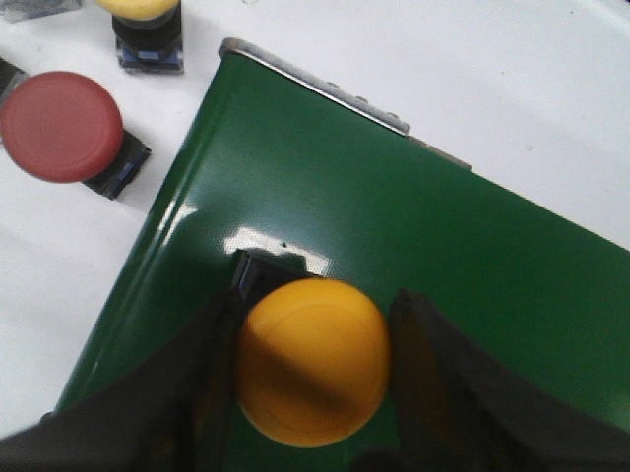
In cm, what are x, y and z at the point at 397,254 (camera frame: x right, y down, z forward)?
(3.3, 1.6, 19.8)

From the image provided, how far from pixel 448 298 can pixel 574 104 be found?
176 millimetres

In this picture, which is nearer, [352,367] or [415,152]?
[352,367]

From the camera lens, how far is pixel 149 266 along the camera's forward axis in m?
0.177

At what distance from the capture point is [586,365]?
219 millimetres

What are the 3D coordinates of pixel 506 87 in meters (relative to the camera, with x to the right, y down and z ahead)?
(0.114, -0.076, 0.290)

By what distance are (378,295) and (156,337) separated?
0.284 feet

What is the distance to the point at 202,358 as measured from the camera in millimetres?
87

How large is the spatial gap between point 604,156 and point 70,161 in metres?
0.298

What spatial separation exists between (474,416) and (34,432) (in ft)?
0.204

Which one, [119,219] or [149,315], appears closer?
[149,315]

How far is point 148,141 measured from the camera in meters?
0.243

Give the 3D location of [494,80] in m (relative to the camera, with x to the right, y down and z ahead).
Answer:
(0.106, -0.080, 0.288)

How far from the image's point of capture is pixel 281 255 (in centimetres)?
18.8

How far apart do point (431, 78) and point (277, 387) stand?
0.716 feet

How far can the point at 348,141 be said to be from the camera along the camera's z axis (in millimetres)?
194

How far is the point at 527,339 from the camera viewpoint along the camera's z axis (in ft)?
0.694

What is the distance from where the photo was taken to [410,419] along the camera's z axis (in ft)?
0.350

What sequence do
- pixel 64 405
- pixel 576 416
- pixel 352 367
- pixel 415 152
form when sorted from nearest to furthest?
pixel 576 416 < pixel 352 367 < pixel 64 405 < pixel 415 152

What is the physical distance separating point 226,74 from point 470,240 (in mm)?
121

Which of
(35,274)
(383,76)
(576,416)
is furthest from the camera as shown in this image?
(383,76)

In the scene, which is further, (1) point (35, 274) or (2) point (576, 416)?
(1) point (35, 274)

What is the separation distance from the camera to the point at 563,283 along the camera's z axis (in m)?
0.216
